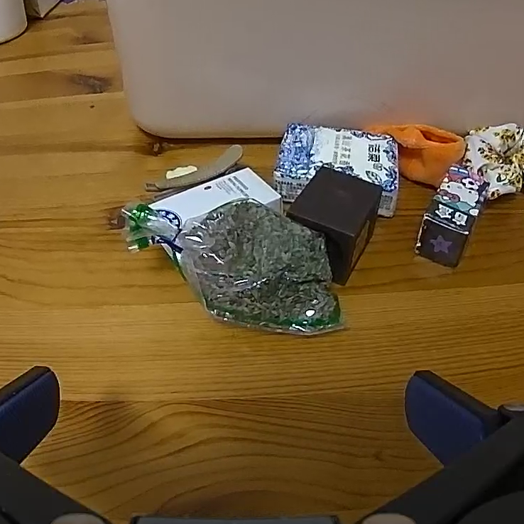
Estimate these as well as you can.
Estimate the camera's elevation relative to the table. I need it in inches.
7.1
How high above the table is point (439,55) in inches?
2.7
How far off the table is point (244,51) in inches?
2.6
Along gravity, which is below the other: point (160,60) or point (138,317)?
point (138,317)
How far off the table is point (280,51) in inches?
2.6
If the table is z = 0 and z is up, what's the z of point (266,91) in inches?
1.6
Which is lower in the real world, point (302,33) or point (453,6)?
point (302,33)
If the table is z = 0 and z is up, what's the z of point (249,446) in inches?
0.0
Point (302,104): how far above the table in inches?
1.3
